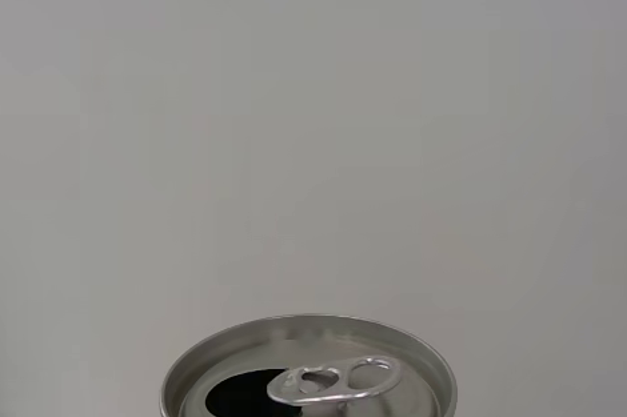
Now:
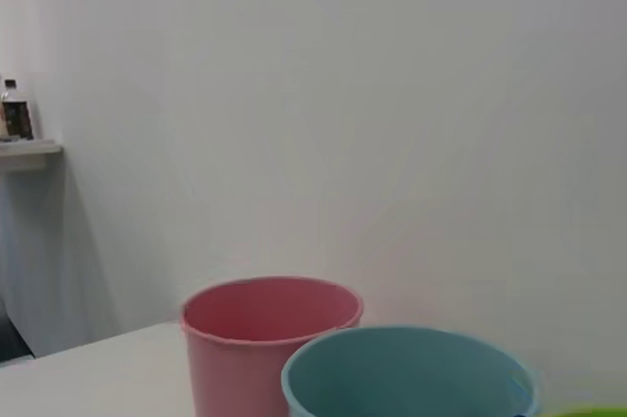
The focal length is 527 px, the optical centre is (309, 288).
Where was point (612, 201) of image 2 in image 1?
out of view
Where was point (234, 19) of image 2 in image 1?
[33, 44]
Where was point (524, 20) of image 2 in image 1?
[490, 56]
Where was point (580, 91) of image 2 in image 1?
[596, 177]
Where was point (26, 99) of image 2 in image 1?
out of view
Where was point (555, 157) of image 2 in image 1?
[553, 282]
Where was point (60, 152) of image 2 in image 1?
out of view
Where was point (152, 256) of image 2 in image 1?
out of view
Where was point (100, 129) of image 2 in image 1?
out of view
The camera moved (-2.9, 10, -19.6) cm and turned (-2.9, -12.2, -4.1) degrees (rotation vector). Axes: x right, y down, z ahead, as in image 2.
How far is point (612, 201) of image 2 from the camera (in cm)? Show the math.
Match in image 1: out of view, so can't triangulate
Depth by eye ~ 39.1 cm
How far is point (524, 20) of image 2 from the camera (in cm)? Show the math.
Match in image 1: (490, 56)
Lens distortion: small
Without the rotation = (490, 56) rotated by (2.9, 12.2, 4.1) degrees = (655, 15)
Parallax in x = 655 - 524 = 131 px
Pixels from centre = 655 - 309 = 346 px
Depth = (focal length * move right - pixels from centre * move ahead) / parallax = (527 * (-2.9) - 346 * (-19.6)) / 131 = (-1528.3 - (-6781.6)) / 131 = 5253.3 / 131 = 40.1 cm
